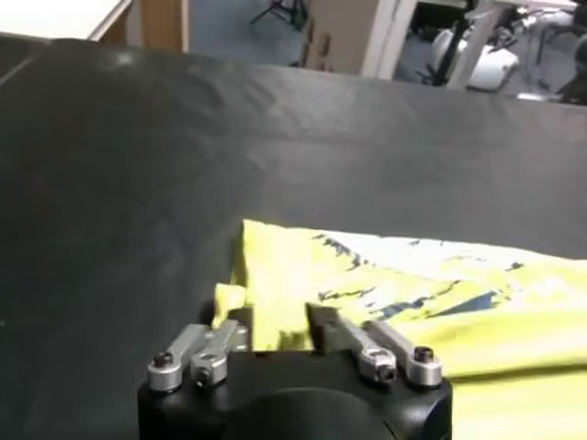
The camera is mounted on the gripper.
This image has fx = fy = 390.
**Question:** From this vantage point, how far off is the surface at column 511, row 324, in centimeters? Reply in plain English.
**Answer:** The estimated depth of the surface at column 511, row 324 from the camera is 27.1 cm.

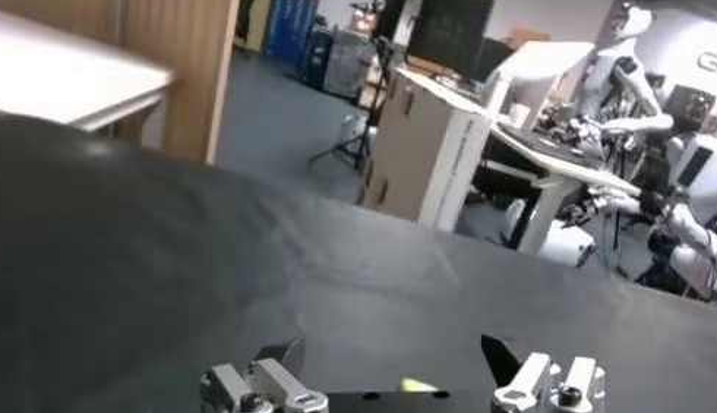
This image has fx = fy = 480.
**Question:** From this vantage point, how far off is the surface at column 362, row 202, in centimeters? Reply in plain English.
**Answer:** The estimated depth of the surface at column 362, row 202 from the camera is 192.0 cm.

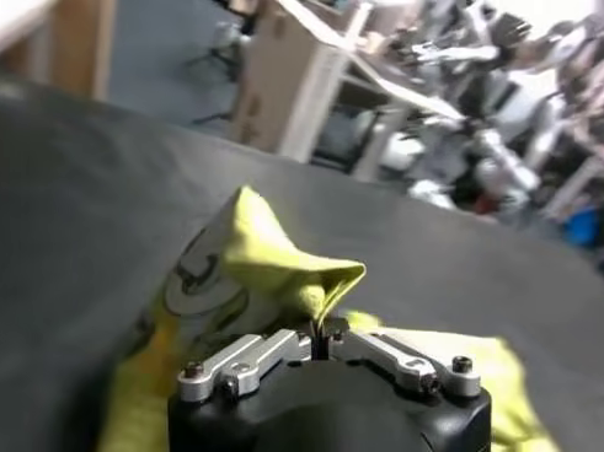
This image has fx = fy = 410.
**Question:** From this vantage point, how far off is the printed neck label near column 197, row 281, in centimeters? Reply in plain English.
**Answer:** The estimated depth of the printed neck label near column 197, row 281 from the camera is 25.3 cm.

